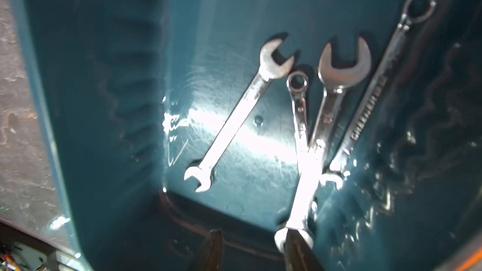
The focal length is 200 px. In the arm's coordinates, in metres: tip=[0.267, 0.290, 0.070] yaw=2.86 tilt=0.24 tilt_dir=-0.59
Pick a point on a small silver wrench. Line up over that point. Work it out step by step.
Small silver wrench: at (271, 72)
Going straight down, the gripper lands at: (270, 173)
Offset right in the image ≈ -0.002 m
Offset up in the image ≈ 0.068 m
Image right, in the arm's axes = (cos(yaw), sin(yaw)) = (cos(2.86), sin(2.86)) = (-0.961, 0.278)
Image up, in the arm's axes = (-sin(yaw), cos(yaw)) = (-0.278, -0.961)
Move = offset right * image right + offset up * image up = -0.002 * (-0.961, 0.278) + 0.068 * (-0.278, -0.961) = (-0.017, -0.066) m
New position = tip + move = (0.267, 0.290) + (-0.017, -0.066) = (0.250, 0.224) m
Length of the move = sqrt((-0.017)^2 + (-0.066)^2) = 0.068 m
Lined up to begin with (within 0.02 m)? 0.068 >= 0.02, so no
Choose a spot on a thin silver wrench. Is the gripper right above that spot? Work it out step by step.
Thin silver wrench: at (296, 82)
Going straight down, the gripper lands at: (270, 173)
Offset right in the image ≈ 0.014 m
Offset up in the image ≈ 0.063 m
Image right, in the arm's axes = (cos(yaw), sin(yaw)) = (cos(2.86), sin(2.86)) = (-0.961, 0.278)
Image up, in the arm's axes = (-sin(yaw), cos(yaw)) = (-0.278, -0.961)
Move = offset right * image right + offset up * image up = 0.014 * (-0.961, 0.278) + 0.063 * (-0.278, -0.961) = (-0.031, -0.057) m
New position = tip + move = (0.267, 0.290) + (-0.031, -0.057) = (0.236, 0.233) m
Length of the move = sqrt((-0.031)^2 + (-0.057)^2) = 0.065 m
Lined up (within 0.02 m)? 0.065 >= 0.02, so no
